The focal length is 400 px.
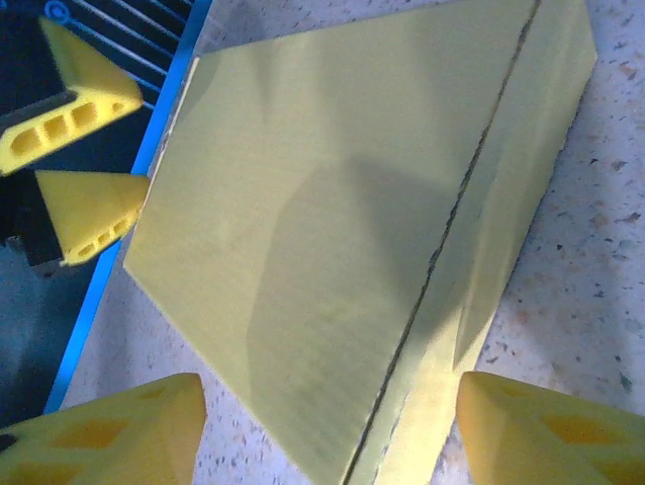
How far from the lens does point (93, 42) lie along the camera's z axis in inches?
14.26

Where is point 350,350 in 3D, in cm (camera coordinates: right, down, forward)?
(0.7, 2.7, 9.8)

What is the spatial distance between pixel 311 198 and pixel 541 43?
71mm

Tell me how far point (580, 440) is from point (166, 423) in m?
0.07

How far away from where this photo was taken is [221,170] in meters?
0.17

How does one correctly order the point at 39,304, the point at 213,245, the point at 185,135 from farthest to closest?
1. the point at 39,304
2. the point at 185,135
3. the point at 213,245

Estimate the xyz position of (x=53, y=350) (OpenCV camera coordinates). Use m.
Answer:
(-0.280, 0.112, 0.407)

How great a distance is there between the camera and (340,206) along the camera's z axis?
11.4 centimetres

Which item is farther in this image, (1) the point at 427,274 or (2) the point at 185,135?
(2) the point at 185,135

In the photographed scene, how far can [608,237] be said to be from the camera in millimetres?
96

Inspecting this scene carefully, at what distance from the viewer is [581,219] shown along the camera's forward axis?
101 millimetres

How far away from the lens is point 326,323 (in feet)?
0.35

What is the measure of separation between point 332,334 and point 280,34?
0.21m

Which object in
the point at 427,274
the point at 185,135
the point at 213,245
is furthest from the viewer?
the point at 185,135

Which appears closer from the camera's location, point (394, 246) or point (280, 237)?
point (394, 246)

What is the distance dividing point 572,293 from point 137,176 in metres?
0.24

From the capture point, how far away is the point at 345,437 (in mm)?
93

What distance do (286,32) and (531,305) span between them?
0.21 m

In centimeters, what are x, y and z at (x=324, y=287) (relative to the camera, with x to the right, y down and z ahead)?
(0.0, 1.2, 11.0)

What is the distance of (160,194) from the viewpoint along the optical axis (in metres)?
0.22

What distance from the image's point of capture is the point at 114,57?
14.74 inches

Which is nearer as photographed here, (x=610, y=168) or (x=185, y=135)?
(x=610, y=168)

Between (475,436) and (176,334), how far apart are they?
7.63 inches
